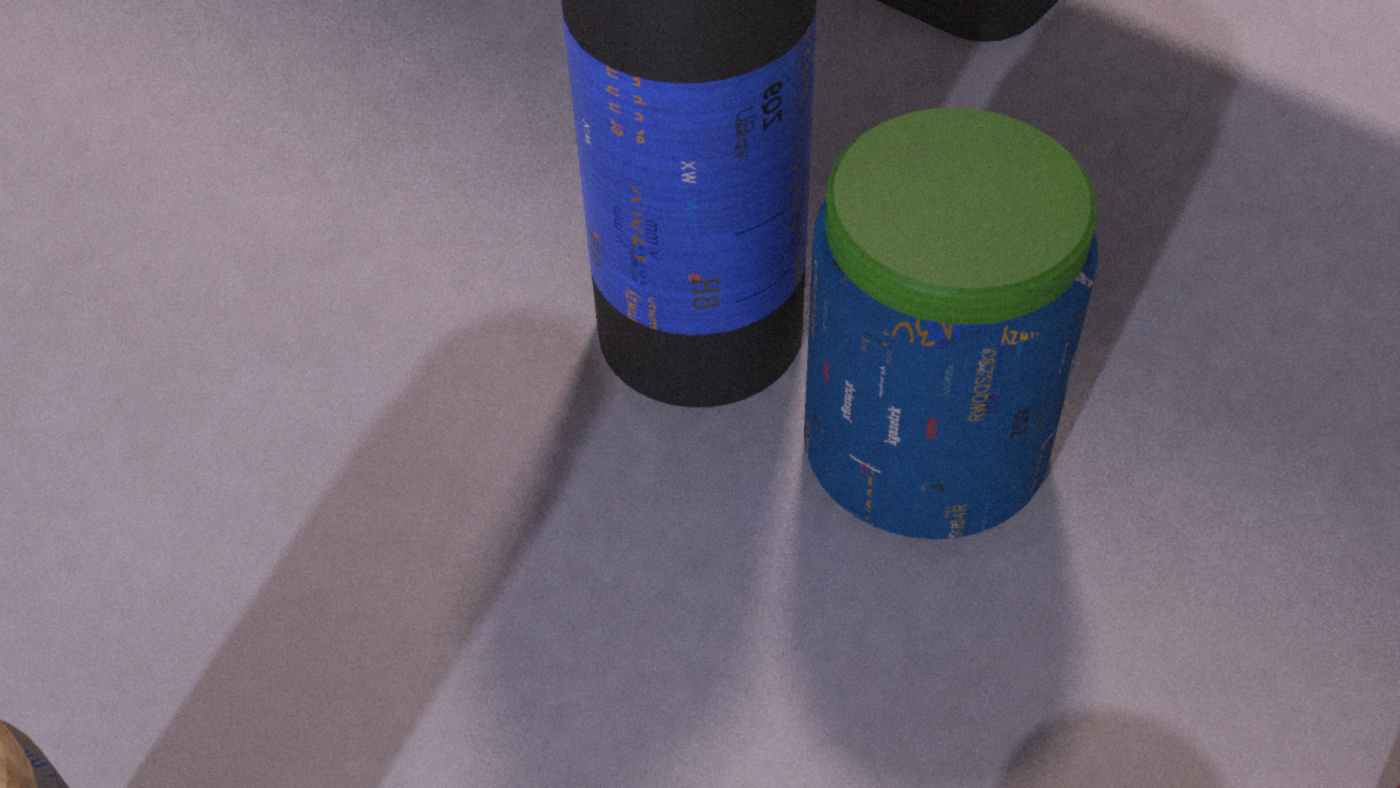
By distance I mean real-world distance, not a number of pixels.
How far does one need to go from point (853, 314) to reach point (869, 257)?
21 mm

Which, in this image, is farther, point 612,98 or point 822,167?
point 822,167

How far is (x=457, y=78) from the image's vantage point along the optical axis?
69.5 cm

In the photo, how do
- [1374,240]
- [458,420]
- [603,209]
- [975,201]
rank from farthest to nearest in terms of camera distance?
[1374,240]
[458,420]
[603,209]
[975,201]

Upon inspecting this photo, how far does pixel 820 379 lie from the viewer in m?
0.514

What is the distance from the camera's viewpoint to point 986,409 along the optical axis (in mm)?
484

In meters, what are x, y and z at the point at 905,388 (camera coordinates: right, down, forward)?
(0.060, -0.002, 0.480)

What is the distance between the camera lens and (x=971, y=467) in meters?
0.507

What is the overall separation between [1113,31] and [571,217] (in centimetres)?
25.3

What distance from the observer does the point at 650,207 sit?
0.506m

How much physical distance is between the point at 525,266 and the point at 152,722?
0.218 meters

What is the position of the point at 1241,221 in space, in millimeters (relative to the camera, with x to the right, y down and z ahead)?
(210, -67, 632)

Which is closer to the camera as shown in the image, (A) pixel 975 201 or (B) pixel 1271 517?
(A) pixel 975 201

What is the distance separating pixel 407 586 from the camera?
1.764 ft

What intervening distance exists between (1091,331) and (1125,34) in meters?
0.173

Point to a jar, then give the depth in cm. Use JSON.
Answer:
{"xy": [945, 319], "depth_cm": 45.7}

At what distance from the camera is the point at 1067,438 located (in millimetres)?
569

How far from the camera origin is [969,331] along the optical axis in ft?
1.512
